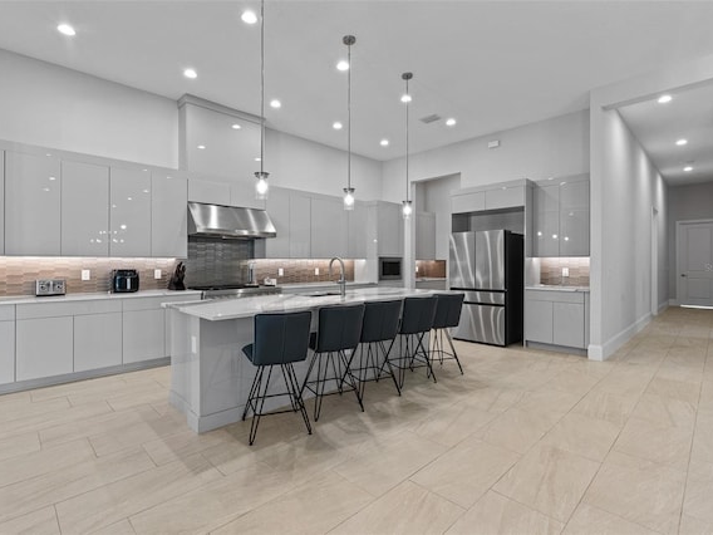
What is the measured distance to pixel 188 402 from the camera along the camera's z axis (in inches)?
124

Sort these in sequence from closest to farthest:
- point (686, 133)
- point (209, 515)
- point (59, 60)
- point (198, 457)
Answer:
point (209, 515)
point (198, 457)
point (59, 60)
point (686, 133)

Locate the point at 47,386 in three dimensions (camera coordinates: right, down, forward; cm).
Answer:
(-316, 121, 387)

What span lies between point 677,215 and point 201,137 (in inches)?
486

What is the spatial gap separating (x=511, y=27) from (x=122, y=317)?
5.07 m

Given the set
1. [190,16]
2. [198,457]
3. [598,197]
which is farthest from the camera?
[598,197]

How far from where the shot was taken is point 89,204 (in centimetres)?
432

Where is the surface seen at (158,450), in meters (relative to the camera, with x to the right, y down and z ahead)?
(-1.35, 1.24, 2.61)

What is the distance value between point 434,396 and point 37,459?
3.09 metres

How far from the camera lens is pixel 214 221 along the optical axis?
5.17 metres

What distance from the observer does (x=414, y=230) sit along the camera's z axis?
7967 mm

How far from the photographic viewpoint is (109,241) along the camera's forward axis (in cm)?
445

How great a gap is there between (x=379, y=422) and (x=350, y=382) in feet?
2.78

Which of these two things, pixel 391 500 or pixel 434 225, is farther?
pixel 434 225

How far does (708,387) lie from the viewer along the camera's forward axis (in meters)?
4.02

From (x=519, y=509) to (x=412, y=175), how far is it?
22.3ft

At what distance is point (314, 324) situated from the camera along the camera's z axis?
3.54 metres

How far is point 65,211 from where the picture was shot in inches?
164

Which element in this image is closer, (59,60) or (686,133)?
(59,60)

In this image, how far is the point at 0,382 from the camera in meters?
3.61

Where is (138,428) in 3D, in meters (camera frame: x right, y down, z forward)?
(-1.68, 1.24, 2.94)

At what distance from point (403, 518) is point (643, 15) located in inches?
180

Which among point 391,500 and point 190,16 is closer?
point 391,500
